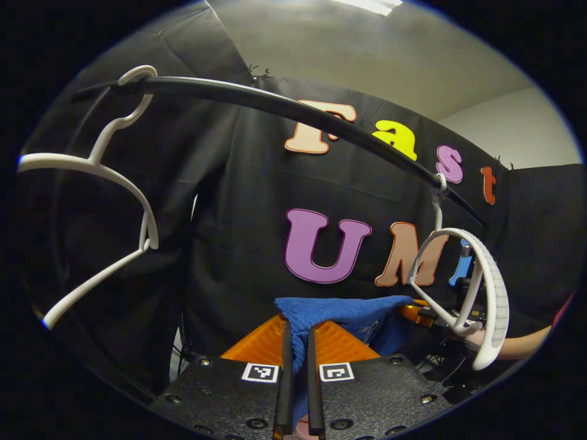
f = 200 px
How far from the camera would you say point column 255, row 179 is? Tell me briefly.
Its depth is about 67.8cm.

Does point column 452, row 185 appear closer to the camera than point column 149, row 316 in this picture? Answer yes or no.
No

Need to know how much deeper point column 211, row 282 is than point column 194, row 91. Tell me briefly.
Roughly 57.5cm farther from the camera.

